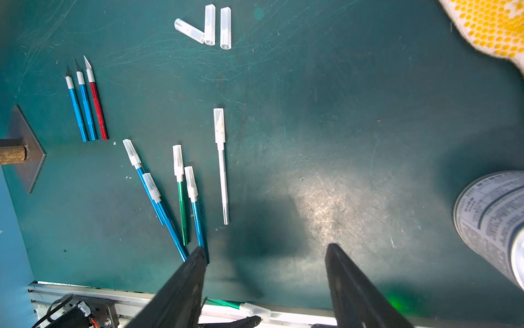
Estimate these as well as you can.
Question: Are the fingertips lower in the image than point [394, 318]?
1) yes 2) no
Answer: 2) no

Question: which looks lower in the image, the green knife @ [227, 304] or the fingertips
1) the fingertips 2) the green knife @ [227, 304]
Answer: 2) the green knife @ [227, 304]

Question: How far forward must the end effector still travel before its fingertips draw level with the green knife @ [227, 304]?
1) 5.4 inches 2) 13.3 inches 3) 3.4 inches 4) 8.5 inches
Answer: 3) 3.4 inches

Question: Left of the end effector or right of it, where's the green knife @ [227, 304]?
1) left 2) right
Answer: 1) left

